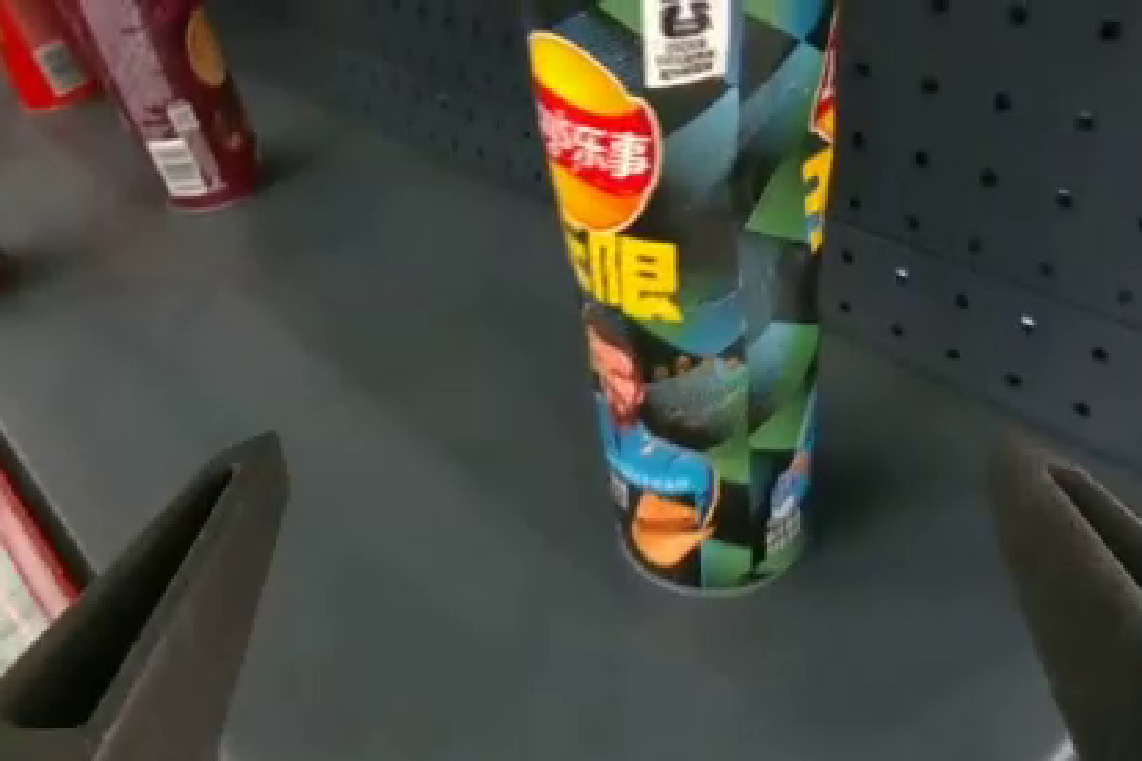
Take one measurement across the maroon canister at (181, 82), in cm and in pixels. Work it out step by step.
Real size ≈ 6.1 cm
Opposite edges: (128, 111), (223, 60)
Size in the image = √((223 - 128)² + (111 - 60)²) = 108 px
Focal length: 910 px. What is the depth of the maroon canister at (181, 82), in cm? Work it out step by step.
Distance from the camera = focal length × real size / size in the image = 910 × 6.1 / 108 = 51.4 cm
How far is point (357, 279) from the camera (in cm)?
47.9
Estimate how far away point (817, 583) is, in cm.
30.4
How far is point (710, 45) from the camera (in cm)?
17.5
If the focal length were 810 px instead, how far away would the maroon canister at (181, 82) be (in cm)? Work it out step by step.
Distance from the camera = focal length × real size / size in the image = 810 × 6.1 / 108 = 45.8 cm
